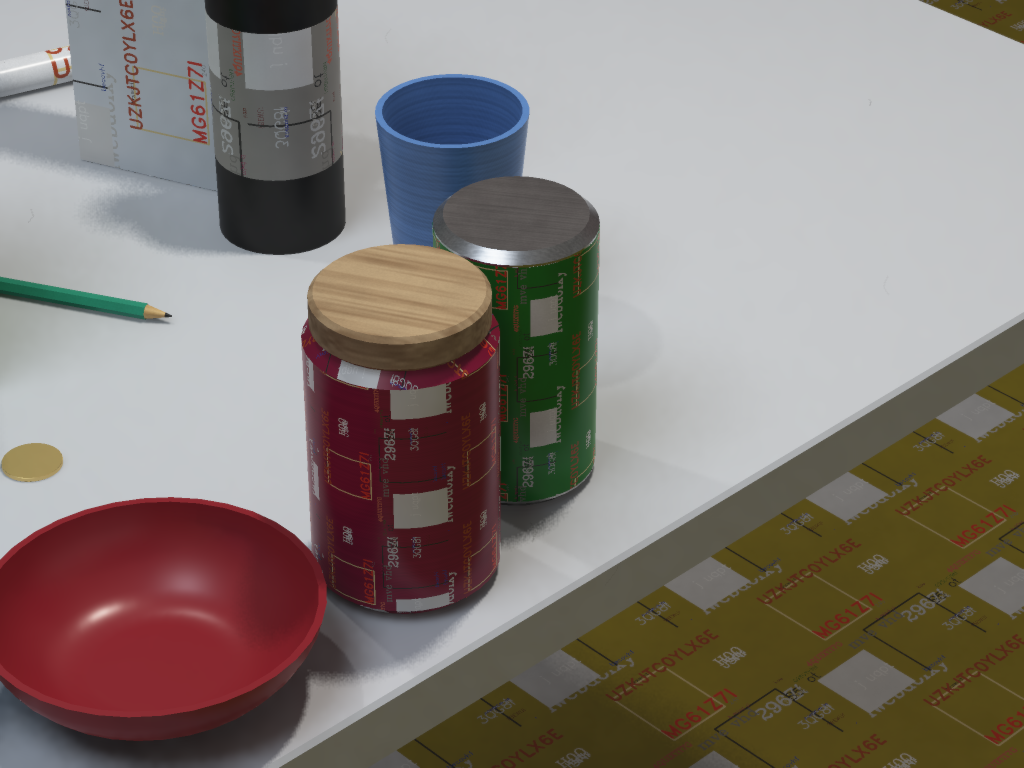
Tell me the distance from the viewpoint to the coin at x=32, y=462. 46.2 in
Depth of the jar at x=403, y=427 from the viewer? 40.8 in
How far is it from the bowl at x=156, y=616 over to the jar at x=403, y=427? 5.2 in
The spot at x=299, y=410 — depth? 47.5 in
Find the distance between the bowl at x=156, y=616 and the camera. 42.7 in
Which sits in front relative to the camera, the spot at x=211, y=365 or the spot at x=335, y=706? the spot at x=335, y=706
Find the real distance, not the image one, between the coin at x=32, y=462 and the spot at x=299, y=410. 4.6 in
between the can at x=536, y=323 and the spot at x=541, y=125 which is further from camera the spot at x=541, y=125
